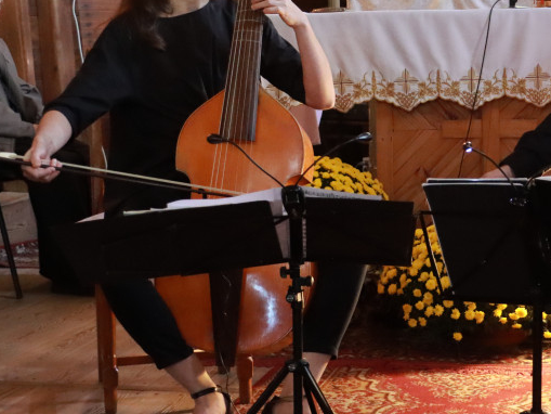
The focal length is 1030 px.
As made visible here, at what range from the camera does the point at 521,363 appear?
10.5 ft

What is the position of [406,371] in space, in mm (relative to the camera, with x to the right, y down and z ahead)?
(399, 500, 3154)

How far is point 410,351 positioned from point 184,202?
59.3 inches

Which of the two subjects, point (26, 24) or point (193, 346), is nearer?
point (193, 346)

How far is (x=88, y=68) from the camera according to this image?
2.78 metres

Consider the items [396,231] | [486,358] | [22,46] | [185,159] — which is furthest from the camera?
[22,46]

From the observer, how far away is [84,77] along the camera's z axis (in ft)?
9.07

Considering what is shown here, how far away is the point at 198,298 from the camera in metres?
2.46

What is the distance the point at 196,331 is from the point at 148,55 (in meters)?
0.78

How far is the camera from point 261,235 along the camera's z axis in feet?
6.70

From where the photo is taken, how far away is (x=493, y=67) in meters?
3.45

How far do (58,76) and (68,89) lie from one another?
3.65m

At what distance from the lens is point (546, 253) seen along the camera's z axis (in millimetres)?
1981

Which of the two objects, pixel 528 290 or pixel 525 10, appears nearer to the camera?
pixel 528 290

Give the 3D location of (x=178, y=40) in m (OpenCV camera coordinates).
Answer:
(-0.26, -0.44, 2.79)

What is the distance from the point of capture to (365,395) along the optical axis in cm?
295

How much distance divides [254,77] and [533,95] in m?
1.29

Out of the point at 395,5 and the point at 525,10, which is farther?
the point at 395,5

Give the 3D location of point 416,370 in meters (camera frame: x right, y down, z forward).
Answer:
(0.43, 0.50, 3.16)

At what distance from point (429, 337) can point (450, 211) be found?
1.52m

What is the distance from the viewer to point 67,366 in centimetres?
346

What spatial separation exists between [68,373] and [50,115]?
104cm

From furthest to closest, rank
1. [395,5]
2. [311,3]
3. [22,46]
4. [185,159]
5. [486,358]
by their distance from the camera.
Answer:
1. [311,3]
2. [22,46]
3. [395,5]
4. [486,358]
5. [185,159]
